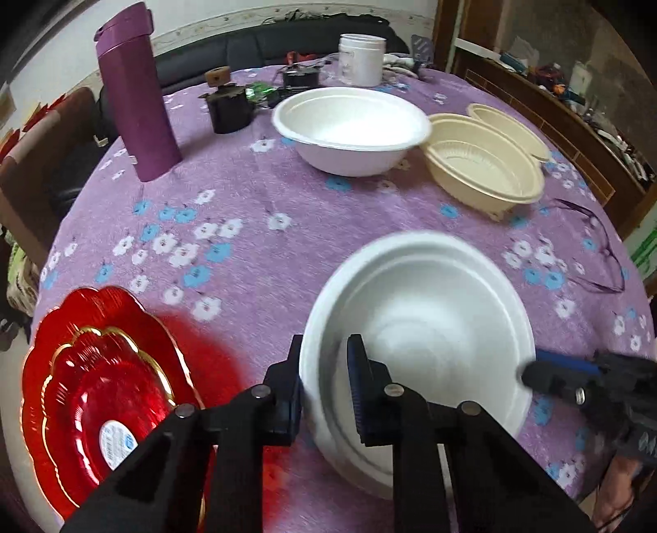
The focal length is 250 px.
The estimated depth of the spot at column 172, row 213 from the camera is 207 millimetres.
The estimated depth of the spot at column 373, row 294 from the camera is 132 millimetres.
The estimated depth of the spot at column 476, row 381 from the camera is 125 millimetres.
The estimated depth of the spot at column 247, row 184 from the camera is 224 millimetres.
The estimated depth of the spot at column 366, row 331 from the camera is 139 millimetres.
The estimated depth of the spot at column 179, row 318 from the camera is 157 millimetres.
